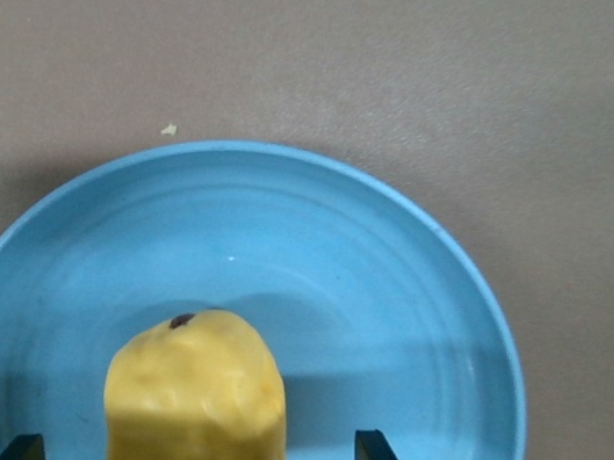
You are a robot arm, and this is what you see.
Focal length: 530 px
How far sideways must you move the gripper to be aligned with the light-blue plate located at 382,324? Right 6.1 cm
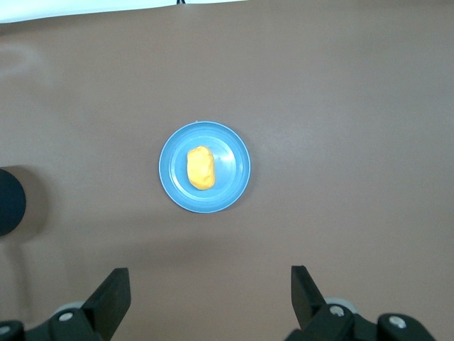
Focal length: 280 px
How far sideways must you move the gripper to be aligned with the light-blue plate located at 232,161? Right 2.3 cm
